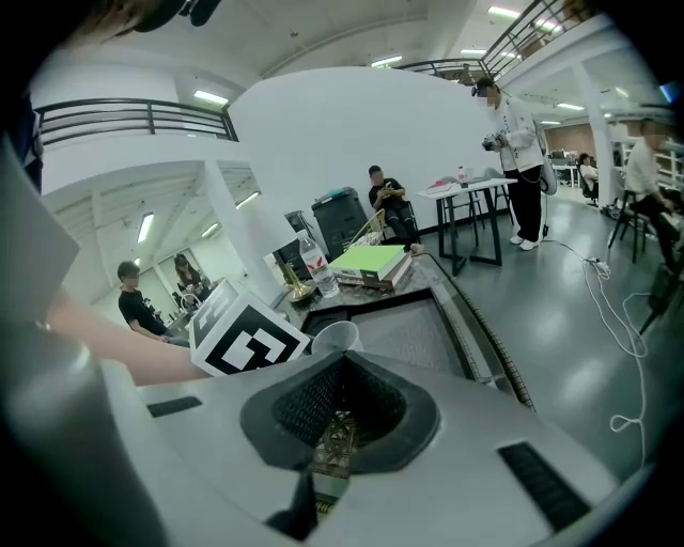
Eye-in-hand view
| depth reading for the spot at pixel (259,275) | 7.6 feet |
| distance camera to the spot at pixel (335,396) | 0.3 feet |
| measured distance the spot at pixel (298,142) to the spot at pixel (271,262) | 8.6 feet |
